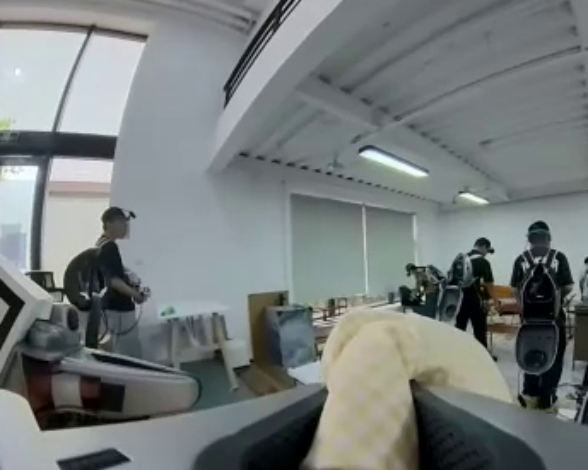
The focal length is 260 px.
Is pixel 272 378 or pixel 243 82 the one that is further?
pixel 272 378

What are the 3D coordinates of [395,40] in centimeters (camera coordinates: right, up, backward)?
(61.3, 139.5, -149.8)

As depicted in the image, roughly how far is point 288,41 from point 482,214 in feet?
16.216

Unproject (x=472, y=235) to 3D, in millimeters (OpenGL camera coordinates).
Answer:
(3707, 50, -4556)

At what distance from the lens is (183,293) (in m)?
3.229

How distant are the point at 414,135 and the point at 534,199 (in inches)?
128.62

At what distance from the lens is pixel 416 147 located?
2881 millimetres

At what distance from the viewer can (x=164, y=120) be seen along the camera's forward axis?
320.6cm

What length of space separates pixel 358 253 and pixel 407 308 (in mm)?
1554

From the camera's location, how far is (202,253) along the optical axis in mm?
3405

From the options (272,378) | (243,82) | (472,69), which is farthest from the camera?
(272,378)

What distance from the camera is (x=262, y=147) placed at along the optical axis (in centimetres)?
351.8

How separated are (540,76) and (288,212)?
3539 millimetres

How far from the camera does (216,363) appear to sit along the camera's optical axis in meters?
2.909

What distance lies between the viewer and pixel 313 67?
1592 millimetres

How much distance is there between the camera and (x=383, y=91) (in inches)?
82.72

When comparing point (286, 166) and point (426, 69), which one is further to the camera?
point (286, 166)

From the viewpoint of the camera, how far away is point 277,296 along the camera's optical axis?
3.799m

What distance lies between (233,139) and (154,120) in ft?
4.286

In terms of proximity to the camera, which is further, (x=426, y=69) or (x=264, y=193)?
(x=264, y=193)

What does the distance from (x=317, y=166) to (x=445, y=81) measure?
8.162 feet

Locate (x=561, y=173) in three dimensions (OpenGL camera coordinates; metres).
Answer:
(4.518, 1.234, -2.897)

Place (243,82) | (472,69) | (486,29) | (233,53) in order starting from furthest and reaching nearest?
(233,53) → (243,82) → (472,69) → (486,29)
